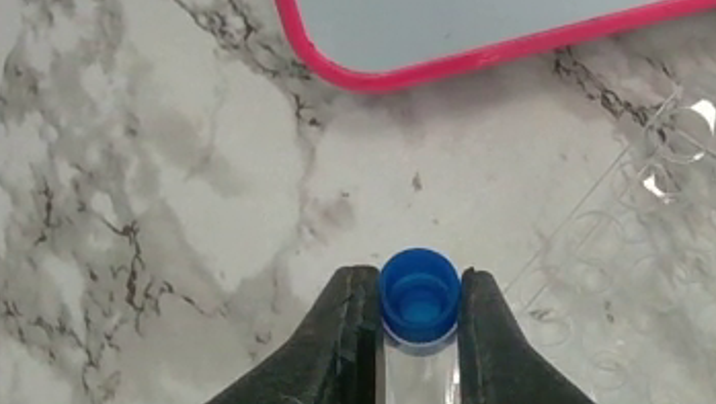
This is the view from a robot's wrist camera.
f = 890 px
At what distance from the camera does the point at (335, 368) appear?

3.9 inches.

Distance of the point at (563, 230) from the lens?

10.0 inches.

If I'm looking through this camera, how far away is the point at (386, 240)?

10.4 inches.

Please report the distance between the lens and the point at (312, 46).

10.3 inches.

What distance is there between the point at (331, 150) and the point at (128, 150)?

2.7 inches.

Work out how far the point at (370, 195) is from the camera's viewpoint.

10.7 inches.

